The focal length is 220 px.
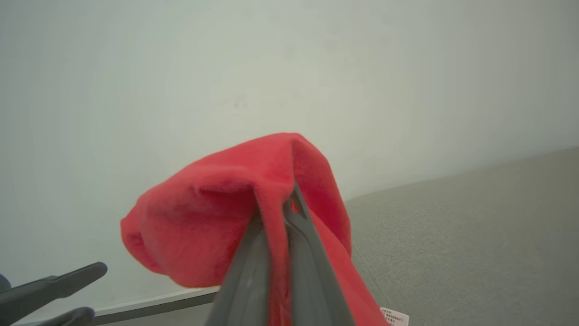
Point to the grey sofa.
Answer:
(474, 226)

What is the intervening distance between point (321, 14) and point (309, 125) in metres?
0.246

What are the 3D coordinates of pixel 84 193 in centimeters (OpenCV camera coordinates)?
(-53.1, 3.2, 55.2)

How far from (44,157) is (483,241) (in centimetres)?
90.9

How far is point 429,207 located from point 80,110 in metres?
0.774

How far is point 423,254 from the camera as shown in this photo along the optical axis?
1.042ft

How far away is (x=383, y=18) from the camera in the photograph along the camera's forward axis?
1.647 feet

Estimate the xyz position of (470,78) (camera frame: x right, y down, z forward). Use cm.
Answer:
(47.2, -26.9, 56.5)

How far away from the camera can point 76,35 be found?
442 mm

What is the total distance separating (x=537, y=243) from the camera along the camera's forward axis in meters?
0.279

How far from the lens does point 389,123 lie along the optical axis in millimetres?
595

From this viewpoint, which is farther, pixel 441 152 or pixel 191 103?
pixel 441 152

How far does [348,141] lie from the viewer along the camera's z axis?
1.971 feet

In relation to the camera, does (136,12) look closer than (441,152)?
Yes

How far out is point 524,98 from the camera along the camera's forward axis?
1.940 feet

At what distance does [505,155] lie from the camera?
2.194ft

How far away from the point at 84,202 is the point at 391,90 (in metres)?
0.847
